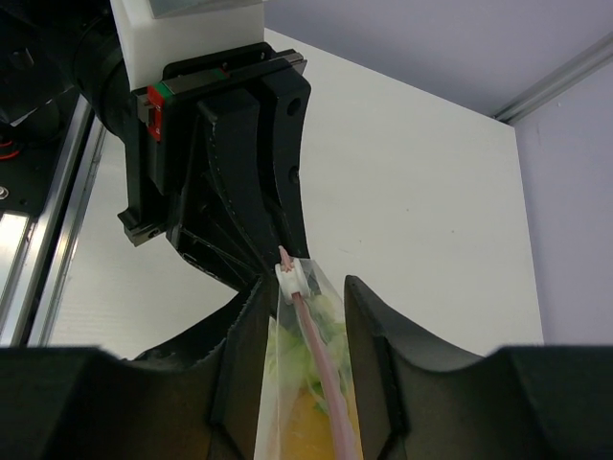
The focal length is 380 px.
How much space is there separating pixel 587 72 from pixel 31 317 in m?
0.880

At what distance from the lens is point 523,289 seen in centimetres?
63.6

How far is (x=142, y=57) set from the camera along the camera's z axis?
0.123 metres

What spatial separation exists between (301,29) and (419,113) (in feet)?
0.817

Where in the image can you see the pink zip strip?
(321, 364)

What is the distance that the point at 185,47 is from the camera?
0.130m

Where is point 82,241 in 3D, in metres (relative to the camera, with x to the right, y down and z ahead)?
(-0.240, 0.008, 0.392)

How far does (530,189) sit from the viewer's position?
714 millimetres

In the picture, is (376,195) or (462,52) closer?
(376,195)

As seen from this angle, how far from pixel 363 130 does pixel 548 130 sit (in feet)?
1.249

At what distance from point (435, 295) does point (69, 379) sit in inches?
22.45

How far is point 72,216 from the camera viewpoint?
39.8 centimetres

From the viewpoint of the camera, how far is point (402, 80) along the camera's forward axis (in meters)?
0.728

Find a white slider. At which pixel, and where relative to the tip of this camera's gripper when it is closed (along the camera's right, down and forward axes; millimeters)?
[293, 278], offset (-6, 1, 25)

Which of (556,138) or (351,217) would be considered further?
(556,138)

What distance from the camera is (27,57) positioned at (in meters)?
0.282

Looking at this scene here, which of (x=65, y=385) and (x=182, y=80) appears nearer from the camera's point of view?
(x=65, y=385)

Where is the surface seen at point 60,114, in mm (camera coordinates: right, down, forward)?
(-272, -130, 404)

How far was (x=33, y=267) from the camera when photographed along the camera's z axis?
36.8cm
